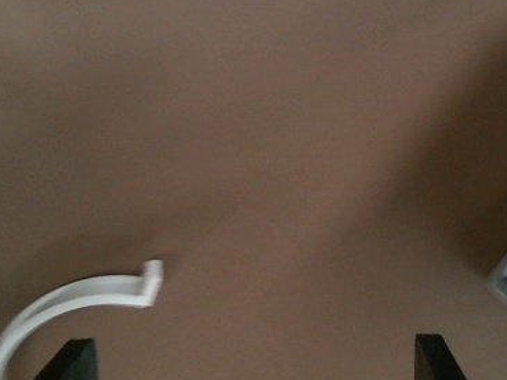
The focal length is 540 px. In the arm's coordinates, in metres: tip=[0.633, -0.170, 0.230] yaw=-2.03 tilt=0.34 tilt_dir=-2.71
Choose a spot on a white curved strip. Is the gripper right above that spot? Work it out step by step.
White curved strip: at (100, 290)
Where the gripper would land: (189, 138)
Error right in the image ≈ -0.073 m
Error up in the image ≈ -0.103 m
Image right, in the arm's axes = (cos(yaw), sin(yaw)) = (cos(-2.03), sin(-2.03)) = (-0.443, -0.896)
Image up, in the arm's axes = (-sin(yaw), cos(yaw)) = (0.896, -0.443)
Move = error right · image right + error up · image up = -0.073 · (-0.443, -0.896) + (-0.103) · (0.896, -0.443) = (-0.060, 0.111) m
New position = tip + move = (0.633, -0.170) + (-0.060, 0.111) = (0.573, -0.059) m
Distance to move = √((-0.060)² + 0.111²) = 0.126 m
Lined up (within 0.02 m)? 0.126 ≥ 0.02, so no
